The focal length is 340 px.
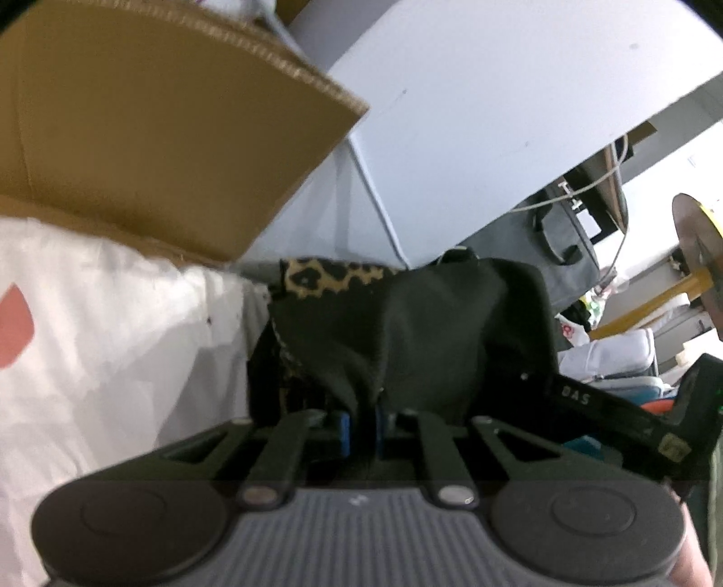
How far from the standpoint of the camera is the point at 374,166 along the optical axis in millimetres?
258

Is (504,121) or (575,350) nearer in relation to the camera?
(504,121)

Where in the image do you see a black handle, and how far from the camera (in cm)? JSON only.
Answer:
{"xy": [553, 250], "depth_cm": 55.2}

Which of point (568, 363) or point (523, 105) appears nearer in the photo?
point (523, 105)

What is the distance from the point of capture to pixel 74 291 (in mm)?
188

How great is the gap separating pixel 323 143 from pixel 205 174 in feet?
0.30

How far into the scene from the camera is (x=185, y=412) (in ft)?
0.71

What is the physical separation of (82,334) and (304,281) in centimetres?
18.6

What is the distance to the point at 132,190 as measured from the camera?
21.4cm

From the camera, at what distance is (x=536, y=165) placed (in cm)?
27.0

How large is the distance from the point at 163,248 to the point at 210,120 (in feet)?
0.49

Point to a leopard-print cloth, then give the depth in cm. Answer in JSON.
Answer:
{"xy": [335, 277], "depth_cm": 29.1}

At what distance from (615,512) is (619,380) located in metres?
0.37

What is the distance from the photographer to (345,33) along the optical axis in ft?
0.59

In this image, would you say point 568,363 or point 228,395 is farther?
point 568,363

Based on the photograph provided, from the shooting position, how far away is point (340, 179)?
265mm

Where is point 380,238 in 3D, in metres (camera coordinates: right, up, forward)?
(0.020, 0.078, 0.328)

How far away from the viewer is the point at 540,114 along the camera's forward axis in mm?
217

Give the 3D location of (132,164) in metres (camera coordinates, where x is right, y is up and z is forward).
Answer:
(-0.171, 0.114, 0.189)
